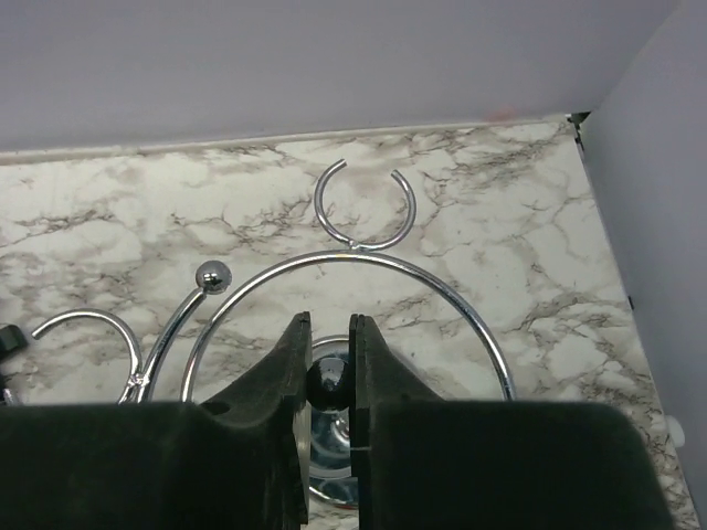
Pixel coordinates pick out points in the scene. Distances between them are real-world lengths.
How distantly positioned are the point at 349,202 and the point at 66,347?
31.3cm

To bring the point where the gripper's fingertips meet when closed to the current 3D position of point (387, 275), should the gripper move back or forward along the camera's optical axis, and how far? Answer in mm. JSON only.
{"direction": "forward", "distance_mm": 294}

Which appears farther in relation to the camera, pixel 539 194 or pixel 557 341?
pixel 539 194

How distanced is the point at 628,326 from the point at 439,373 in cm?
20.0

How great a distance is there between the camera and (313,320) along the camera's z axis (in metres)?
0.426

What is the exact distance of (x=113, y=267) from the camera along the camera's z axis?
438mm

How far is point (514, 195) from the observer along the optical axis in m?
0.477

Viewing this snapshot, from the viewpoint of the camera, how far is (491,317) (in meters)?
0.430

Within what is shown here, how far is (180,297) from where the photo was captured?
0.430 m

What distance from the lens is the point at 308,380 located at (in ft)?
0.344

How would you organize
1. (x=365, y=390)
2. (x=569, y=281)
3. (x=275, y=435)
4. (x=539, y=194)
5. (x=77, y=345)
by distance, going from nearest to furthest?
(x=275, y=435)
(x=365, y=390)
(x=77, y=345)
(x=569, y=281)
(x=539, y=194)

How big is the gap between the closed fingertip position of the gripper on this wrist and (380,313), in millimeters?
283

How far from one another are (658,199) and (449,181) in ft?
0.688

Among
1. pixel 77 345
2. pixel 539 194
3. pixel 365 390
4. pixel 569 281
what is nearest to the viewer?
pixel 365 390

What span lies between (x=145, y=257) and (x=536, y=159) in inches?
17.36

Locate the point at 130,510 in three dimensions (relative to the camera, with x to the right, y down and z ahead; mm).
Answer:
(-16, 17, 30)

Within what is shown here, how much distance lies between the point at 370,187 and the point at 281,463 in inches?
16.83

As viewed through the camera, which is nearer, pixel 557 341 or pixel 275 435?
pixel 275 435

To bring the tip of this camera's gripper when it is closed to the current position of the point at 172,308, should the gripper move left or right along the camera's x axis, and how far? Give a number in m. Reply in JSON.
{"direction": "left", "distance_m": 0.176}

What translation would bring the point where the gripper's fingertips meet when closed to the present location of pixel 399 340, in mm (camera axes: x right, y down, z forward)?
(47, 51, 272)

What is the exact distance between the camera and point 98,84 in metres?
0.411

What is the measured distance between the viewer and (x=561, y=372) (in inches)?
16.31

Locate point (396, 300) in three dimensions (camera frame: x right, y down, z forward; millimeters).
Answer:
(39, 33, 434)

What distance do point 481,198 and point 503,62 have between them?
0.454ft

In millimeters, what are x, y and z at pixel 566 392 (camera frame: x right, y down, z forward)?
(199, 118, 408)

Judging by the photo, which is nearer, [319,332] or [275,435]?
[275,435]

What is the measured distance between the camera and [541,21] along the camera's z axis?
394 millimetres
